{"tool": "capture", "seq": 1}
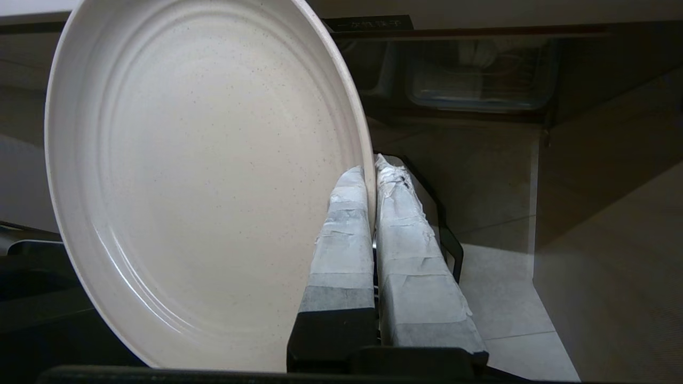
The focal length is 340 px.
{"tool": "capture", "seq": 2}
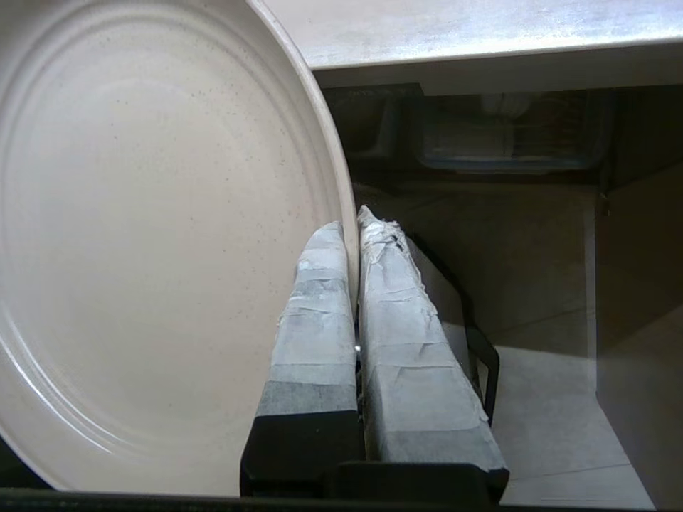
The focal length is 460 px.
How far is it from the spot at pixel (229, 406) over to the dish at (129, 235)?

7.7 centimetres.

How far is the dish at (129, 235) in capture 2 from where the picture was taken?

17.5 centimetres.

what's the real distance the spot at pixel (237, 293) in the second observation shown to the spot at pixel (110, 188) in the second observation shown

6.6 centimetres.

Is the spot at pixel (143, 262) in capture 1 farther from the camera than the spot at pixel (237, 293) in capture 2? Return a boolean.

True

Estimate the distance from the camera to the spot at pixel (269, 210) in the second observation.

15.6 centimetres.

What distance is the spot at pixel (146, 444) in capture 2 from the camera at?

18.3 centimetres.

